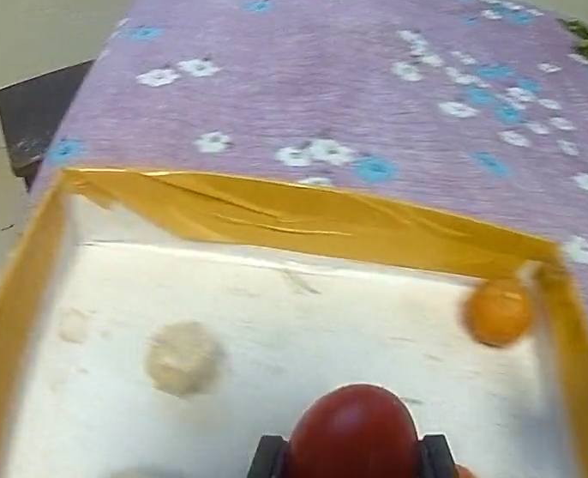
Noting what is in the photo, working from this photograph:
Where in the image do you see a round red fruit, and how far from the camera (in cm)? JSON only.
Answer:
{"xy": [354, 466], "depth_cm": 9.7}

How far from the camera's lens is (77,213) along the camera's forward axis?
0.22 meters

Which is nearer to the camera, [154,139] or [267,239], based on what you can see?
[267,239]

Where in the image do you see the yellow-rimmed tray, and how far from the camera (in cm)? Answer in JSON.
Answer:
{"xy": [290, 217], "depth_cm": 22.7}

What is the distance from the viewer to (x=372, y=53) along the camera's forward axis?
1.299 ft

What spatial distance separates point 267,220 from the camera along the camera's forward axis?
0.745ft

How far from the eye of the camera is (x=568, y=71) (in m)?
0.47

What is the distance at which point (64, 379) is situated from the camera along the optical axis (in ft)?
0.61

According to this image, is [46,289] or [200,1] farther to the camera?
[200,1]

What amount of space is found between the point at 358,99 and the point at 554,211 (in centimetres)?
15.0

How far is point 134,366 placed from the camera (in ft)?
0.64

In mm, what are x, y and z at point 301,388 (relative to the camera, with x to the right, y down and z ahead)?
(2, 58, 200)

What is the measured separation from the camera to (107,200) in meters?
0.22

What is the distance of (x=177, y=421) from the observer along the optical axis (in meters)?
0.18

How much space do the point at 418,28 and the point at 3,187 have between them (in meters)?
1.28

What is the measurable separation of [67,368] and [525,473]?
0.19 m

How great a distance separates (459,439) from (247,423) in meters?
0.09

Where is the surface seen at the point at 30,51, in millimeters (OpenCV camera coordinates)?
(-692, -506, 1199)

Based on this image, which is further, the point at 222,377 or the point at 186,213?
the point at 186,213
